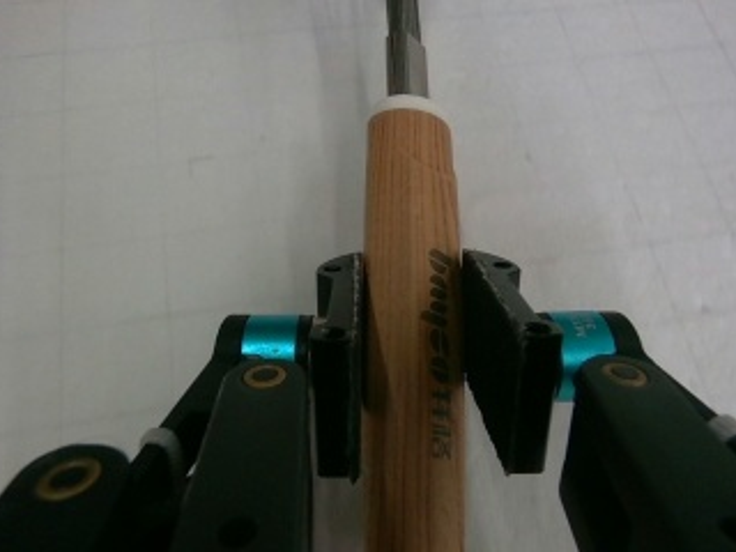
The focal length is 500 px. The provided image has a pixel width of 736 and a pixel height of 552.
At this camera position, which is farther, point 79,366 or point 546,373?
point 79,366

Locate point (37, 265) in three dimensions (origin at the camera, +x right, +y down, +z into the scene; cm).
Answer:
(-7.7, -0.2, 11.5)

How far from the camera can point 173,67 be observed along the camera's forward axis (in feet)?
0.444

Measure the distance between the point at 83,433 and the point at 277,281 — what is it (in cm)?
5.2

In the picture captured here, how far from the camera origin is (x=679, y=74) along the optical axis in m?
0.147

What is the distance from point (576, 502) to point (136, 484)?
5.5 centimetres

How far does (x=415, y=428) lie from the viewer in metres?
0.079

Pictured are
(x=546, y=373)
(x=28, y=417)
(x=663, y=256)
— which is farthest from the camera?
(x=663, y=256)

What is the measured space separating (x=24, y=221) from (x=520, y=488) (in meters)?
0.129

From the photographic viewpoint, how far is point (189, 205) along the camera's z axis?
122 mm

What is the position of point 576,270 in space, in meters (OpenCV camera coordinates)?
(0.051, -0.001, 0.124)

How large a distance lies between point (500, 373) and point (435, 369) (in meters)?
0.012

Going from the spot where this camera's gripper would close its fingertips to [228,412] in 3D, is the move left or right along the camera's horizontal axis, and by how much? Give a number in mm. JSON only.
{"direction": "left", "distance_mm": 23}

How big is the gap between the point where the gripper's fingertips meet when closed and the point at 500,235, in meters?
0.033

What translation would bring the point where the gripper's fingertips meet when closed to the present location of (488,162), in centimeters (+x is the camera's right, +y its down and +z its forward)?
(2.5, -3.6, 2.0)

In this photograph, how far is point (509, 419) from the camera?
7.2 cm

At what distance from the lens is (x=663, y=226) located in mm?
129

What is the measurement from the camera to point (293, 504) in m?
0.046

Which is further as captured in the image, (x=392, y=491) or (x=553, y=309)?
(x=553, y=309)

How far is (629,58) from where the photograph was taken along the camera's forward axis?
0.483ft

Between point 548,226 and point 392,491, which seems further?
point 548,226

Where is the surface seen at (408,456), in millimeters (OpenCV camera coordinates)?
(6, 28, 77)

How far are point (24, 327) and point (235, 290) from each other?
47 mm

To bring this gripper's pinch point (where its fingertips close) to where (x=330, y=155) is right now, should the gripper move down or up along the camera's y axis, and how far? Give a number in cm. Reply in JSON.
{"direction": "up", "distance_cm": 3.8}

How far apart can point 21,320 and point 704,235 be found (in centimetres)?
16.7

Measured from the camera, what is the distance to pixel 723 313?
12.2 centimetres

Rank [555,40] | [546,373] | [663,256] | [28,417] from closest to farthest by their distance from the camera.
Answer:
[546,373] < [28,417] < [663,256] < [555,40]
